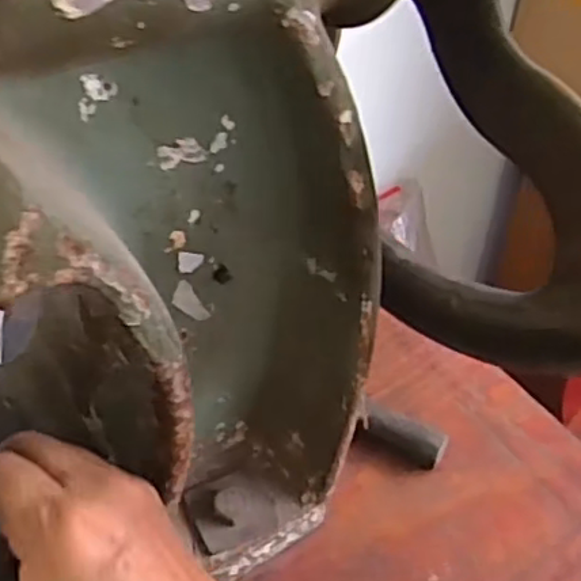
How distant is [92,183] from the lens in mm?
290

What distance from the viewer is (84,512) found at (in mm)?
265

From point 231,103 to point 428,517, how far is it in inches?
10.79

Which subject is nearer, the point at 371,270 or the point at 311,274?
the point at 371,270

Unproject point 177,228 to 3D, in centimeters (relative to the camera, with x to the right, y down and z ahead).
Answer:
(-4.7, -2.6, 33.0)

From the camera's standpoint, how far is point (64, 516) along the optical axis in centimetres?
26.1

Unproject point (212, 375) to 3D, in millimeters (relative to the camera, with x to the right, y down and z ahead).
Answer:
(-40, 43, 409)

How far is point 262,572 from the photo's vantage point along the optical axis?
42.5 cm

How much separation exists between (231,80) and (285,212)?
3.07 inches

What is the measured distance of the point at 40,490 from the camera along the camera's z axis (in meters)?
0.269

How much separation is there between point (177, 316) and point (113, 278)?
0.393 ft

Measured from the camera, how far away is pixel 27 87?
0.251 meters

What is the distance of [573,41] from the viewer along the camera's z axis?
30.30 inches

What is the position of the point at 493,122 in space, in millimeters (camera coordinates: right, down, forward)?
(85, -70, 320)

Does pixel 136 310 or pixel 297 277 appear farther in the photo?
pixel 297 277

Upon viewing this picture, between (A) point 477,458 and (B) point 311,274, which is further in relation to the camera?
(A) point 477,458

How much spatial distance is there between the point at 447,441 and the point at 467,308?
0.152 metres

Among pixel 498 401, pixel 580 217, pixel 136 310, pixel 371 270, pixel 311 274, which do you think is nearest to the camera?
pixel 136 310

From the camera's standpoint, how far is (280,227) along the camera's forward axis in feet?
1.199

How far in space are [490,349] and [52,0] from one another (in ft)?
0.772

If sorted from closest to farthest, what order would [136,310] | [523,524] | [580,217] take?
1. [136,310]
2. [580,217]
3. [523,524]

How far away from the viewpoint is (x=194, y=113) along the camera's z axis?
0.988 ft
